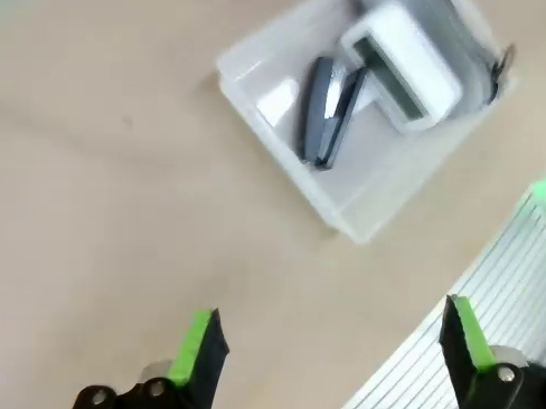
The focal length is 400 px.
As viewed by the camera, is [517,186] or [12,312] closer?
[12,312]

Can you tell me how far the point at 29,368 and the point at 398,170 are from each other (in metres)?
0.46

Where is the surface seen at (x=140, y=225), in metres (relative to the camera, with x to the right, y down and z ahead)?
(-0.131, 0.020, 0.383)

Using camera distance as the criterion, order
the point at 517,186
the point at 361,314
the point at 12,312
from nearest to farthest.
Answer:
1. the point at 12,312
2. the point at 361,314
3. the point at 517,186

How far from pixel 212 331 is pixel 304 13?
312mm

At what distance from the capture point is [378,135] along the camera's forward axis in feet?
1.47

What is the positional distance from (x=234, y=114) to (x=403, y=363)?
0.50 m

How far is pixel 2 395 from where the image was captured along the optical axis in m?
0.34

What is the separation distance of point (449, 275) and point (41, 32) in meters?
0.56

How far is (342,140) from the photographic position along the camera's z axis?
419mm

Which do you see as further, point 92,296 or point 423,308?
point 423,308

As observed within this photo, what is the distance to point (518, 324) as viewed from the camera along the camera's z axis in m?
0.70

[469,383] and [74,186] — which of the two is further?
[74,186]

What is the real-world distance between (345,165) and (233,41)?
0.598 feet

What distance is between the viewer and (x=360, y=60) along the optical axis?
0.41m

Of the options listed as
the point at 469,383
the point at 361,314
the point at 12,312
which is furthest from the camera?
the point at 361,314

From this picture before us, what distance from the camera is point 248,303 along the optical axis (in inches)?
16.35

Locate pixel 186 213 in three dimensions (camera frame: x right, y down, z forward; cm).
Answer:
(-8.7, 0.9, 39.6)

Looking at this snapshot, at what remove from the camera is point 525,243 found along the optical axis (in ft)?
2.28

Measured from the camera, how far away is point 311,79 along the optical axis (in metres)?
0.42

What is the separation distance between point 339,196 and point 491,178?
24.1cm

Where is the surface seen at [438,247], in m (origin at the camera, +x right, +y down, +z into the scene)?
(0.209, 0.055, 0.481)

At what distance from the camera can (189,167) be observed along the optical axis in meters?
0.40
